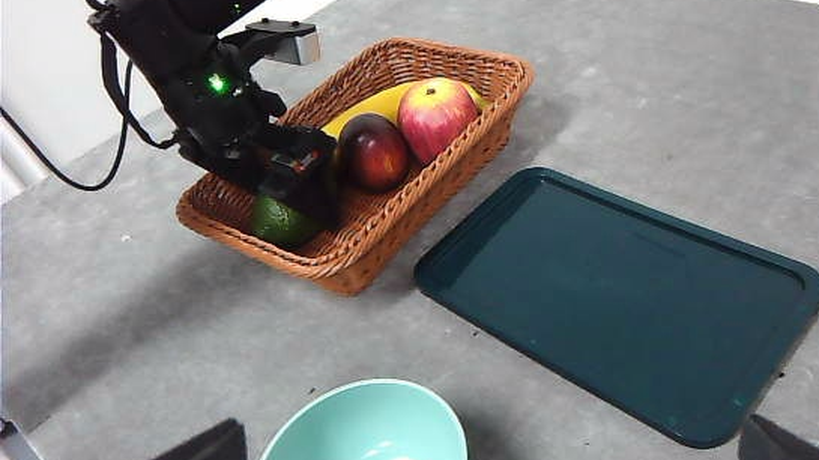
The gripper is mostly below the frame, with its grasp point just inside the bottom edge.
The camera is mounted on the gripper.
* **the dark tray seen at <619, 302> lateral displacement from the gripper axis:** right by 90 mm
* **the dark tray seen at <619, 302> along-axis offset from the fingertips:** 336 mm
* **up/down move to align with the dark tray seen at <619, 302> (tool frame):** down by 119 mm
